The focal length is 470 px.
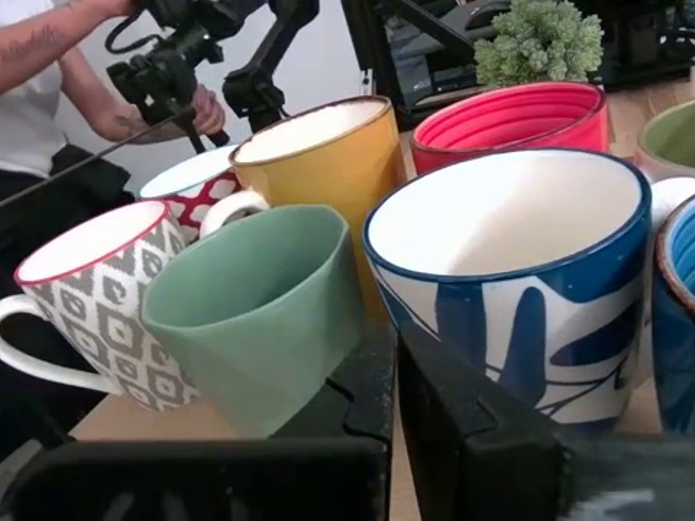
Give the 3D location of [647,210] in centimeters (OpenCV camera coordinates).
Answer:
(7.6, -1.3, 11.6)

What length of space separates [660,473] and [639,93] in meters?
0.696

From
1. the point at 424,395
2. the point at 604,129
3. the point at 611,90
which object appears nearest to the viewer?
the point at 424,395

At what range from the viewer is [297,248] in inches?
8.81

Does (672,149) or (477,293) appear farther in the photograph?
(672,149)

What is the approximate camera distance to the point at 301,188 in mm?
220

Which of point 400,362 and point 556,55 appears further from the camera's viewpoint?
point 556,55

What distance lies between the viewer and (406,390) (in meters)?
0.089

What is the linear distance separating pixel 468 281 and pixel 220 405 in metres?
0.116

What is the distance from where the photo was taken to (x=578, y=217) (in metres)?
0.162

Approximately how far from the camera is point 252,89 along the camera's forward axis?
0.830 meters

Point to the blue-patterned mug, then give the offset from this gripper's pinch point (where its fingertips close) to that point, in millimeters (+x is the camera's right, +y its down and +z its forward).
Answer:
[516,275], offset (29, -15, 3)

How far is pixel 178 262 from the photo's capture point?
204 millimetres

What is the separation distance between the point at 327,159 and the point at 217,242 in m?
0.063

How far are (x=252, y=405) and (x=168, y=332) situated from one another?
41 mm

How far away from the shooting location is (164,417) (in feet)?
0.889

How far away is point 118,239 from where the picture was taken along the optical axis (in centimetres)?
25.6

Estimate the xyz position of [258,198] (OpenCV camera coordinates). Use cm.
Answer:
(-4.4, -3.0, 23.1)
